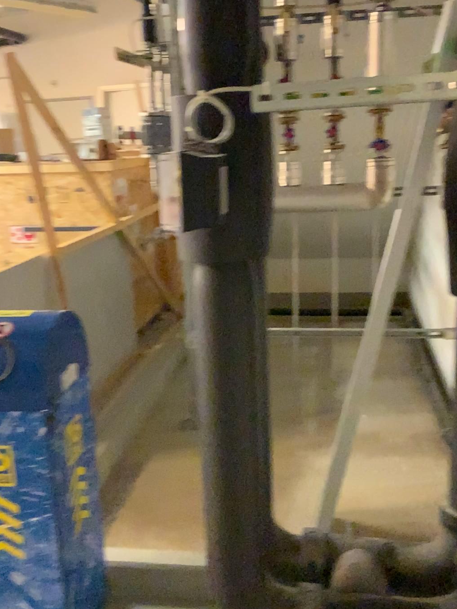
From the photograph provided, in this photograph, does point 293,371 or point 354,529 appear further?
point 293,371

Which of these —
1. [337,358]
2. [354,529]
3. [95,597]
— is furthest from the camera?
[337,358]

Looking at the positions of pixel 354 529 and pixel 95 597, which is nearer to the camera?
pixel 95 597

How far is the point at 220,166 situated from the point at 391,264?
1.14 m

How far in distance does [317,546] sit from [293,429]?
1.62 meters

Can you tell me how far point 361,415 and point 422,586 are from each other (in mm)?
1896

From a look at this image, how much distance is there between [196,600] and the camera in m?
2.43

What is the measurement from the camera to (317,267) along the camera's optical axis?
3.68 m

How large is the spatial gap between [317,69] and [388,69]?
0.38 metres

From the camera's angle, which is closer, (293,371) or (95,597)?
(95,597)

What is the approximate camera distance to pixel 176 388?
4421 millimetres

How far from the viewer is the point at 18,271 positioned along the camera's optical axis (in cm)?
361

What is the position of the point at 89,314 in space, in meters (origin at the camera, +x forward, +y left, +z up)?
(4.31, 0.84, -0.06)

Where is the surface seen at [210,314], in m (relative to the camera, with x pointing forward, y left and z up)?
(1.62, 0.04, -0.02)

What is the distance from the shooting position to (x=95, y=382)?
14.2ft

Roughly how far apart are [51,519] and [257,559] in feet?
2.13

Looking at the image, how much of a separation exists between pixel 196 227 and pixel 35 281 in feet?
7.62

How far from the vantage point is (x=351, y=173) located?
3.43 metres

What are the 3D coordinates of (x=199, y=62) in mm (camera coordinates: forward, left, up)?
(1465, 58, 489)

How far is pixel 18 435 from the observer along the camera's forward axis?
202 centimetres

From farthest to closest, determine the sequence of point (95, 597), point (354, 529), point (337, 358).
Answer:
point (337, 358)
point (354, 529)
point (95, 597)

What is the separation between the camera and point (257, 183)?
1.53 metres

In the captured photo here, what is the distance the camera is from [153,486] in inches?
128
